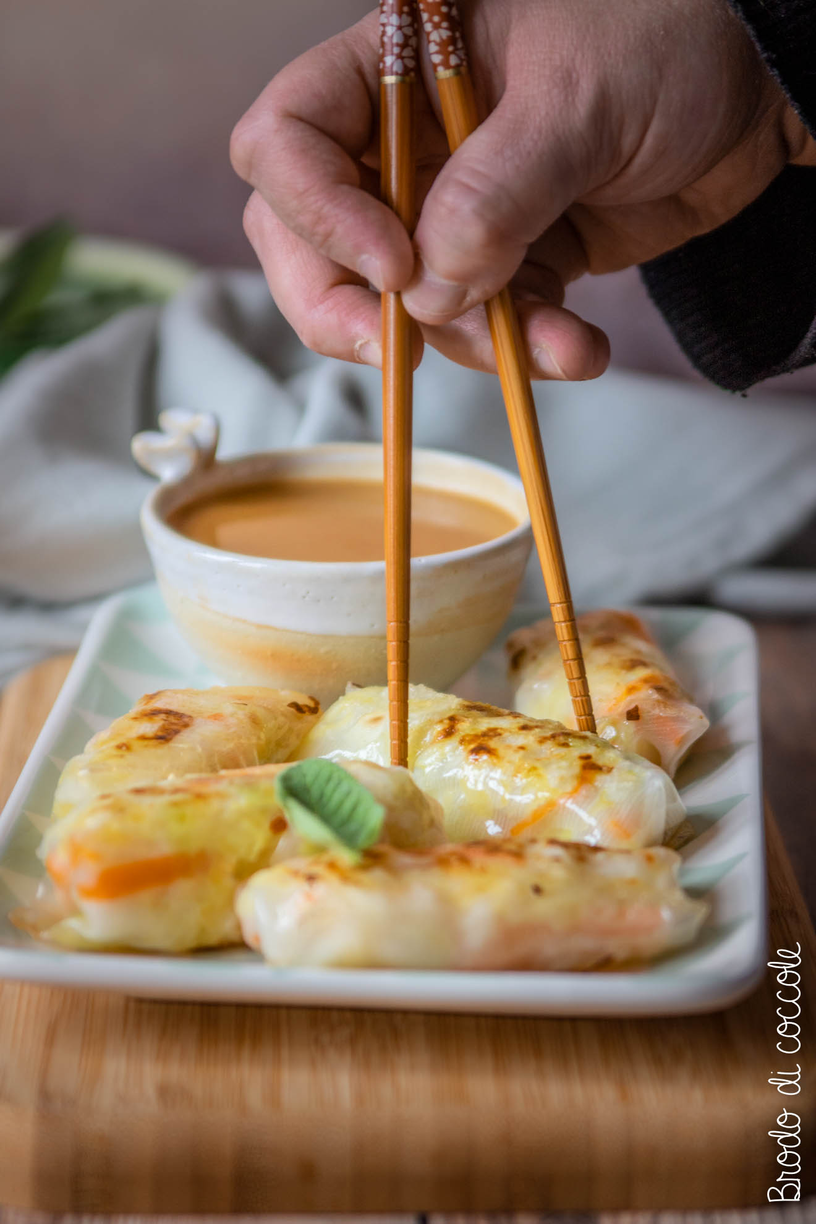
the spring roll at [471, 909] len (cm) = 9.8
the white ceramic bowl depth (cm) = 50.5
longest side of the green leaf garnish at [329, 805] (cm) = 2.5
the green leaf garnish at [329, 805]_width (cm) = 1.7
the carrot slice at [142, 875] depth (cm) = 38.4
